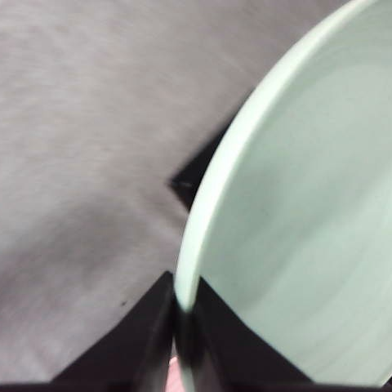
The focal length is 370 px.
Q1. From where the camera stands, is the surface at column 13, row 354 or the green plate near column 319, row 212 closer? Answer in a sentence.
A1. In this photo, of the surface at column 13, row 354 and the green plate near column 319, row 212, the one closer to the camera is the green plate near column 319, row 212.

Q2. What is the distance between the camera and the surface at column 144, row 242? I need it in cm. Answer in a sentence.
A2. The camera is separated from the surface at column 144, row 242 by 38.8 centimeters.

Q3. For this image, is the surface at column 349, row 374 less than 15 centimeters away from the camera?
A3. nope

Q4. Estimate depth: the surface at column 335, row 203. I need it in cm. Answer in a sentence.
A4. The camera sees the surface at column 335, row 203 at a depth of 17.5 centimeters.

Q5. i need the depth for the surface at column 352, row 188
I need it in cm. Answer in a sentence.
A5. The surface at column 352, row 188 lies at roughly 17.8 centimeters from the camera.

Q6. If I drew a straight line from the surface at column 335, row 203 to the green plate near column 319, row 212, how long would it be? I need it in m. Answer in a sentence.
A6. Going straight from the surface at column 335, row 203 to the green plate near column 319, row 212 covers 0.010 meters.

